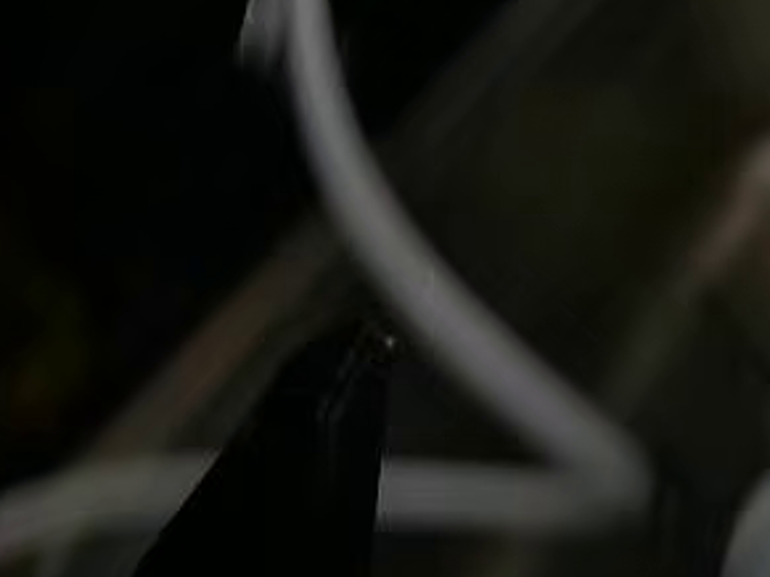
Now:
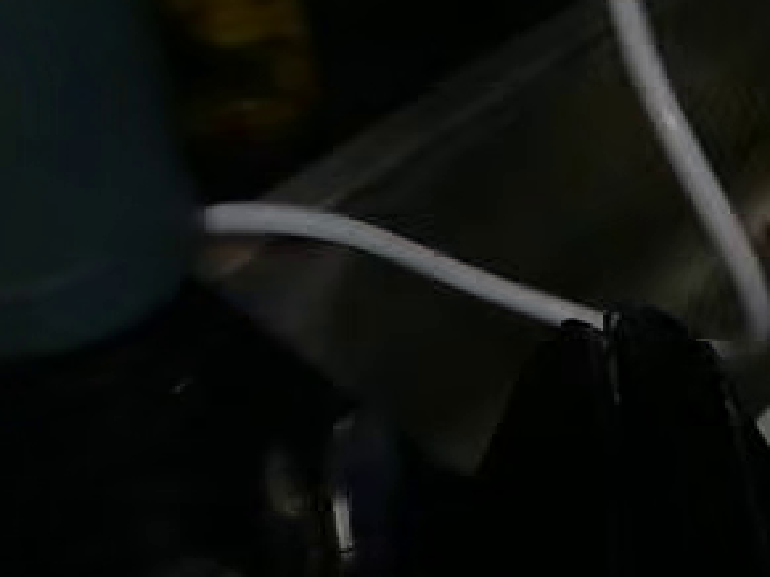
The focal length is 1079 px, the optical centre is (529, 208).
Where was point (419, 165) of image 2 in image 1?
[247, 375]
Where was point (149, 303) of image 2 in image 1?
out of view
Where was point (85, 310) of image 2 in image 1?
out of view
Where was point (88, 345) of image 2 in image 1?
out of view
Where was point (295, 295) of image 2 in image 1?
out of view
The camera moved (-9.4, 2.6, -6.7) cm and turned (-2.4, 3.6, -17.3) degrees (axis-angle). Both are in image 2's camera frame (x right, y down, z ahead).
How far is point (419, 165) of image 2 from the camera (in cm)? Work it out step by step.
In image 1: (247, 375)
Lens distortion: small
Corrected for the turn = (247, 375) rotated by (2.4, -3.6, 17.3) degrees = (144, 230)
Disparity in x = 144 - 419 = -275 px
Pixels from centre = 144 - 529 = -385 px
Depth = (focal length · move right - pixels from centre · move ahead) / disparity = (1079 · (-9.4) - (-385) · (-6.7)) / (-275) = (-10142.6 - 2579.5) / (-275) = -12722.1 / (-275) = 46.3 cm
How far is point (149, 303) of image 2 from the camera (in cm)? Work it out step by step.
In image 1: out of view, so can't triangulate
Depth by eye ≈ 35.7 cm
